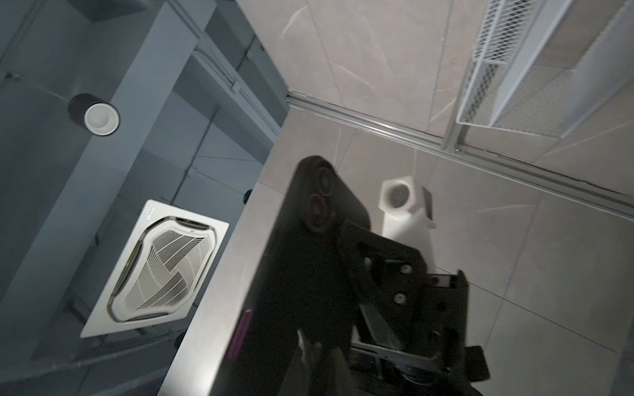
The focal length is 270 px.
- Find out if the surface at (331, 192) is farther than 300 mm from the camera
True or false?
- false
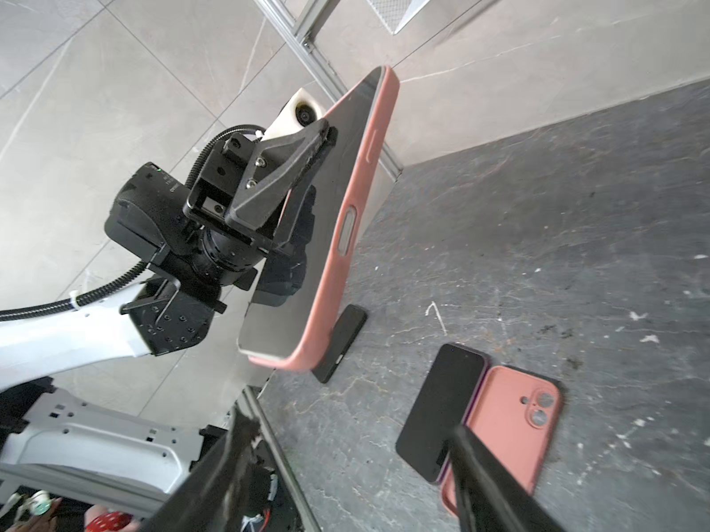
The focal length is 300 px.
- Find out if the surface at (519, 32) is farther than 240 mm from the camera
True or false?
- true
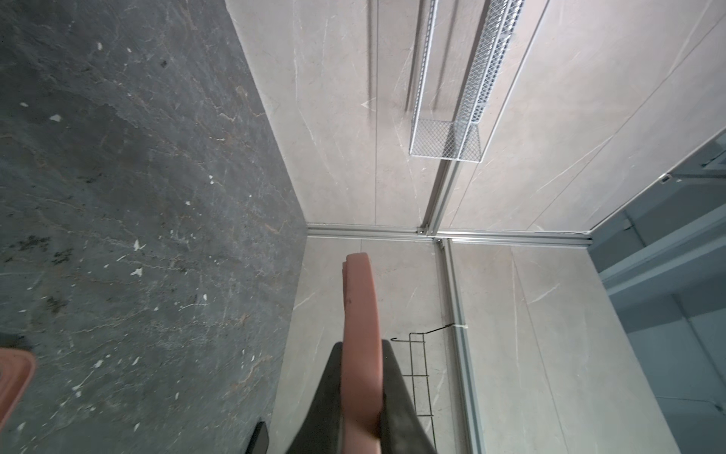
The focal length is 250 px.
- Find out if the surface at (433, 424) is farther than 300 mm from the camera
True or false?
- true
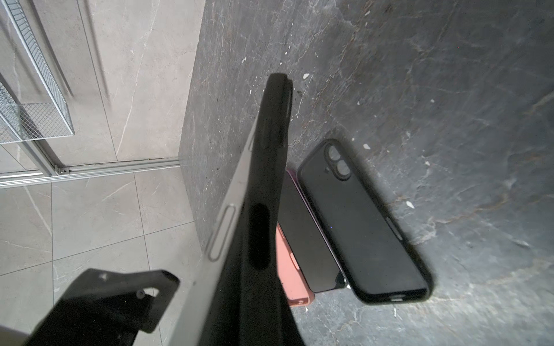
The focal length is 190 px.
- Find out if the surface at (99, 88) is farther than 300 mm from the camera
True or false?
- true
